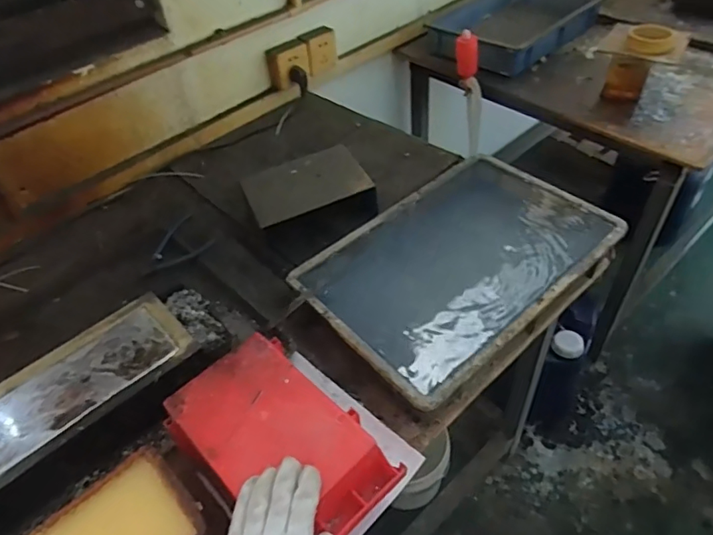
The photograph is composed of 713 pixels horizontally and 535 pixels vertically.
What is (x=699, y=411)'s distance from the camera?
5.071 feet

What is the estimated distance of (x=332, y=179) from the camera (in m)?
0.93

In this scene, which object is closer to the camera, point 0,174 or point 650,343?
point 0,174

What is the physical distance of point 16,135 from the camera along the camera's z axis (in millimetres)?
946

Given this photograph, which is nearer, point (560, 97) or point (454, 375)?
point (454, 375)

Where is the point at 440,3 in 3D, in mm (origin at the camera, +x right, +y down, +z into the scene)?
(245, -770, 1519)

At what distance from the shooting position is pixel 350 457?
0.52m

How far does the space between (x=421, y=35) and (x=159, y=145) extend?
0.81m

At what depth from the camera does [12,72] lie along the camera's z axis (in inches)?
35.57

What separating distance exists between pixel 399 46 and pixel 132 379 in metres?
1.21

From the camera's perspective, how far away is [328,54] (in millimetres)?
1323

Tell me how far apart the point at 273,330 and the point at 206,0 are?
73.2cm

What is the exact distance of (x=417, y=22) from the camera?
1.49 metres

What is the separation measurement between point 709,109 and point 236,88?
3.516ft

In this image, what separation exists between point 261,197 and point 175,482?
488 mm

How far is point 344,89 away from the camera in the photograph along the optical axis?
140.8 cm

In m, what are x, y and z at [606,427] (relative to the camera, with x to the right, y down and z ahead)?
(0.722, 0.463, 1.503)

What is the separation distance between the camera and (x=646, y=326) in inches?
67.40

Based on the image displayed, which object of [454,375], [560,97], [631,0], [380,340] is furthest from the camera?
[631,0]

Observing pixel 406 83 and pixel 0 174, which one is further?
pixel 406 83

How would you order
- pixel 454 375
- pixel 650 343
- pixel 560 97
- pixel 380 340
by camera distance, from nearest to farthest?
pixel 454 375
pixel 380 340
pixel 560 97
pixel 650 343

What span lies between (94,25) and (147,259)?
45.3 centimetres

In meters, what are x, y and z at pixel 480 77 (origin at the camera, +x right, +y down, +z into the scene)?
(0.313, -0.477, 1.310)
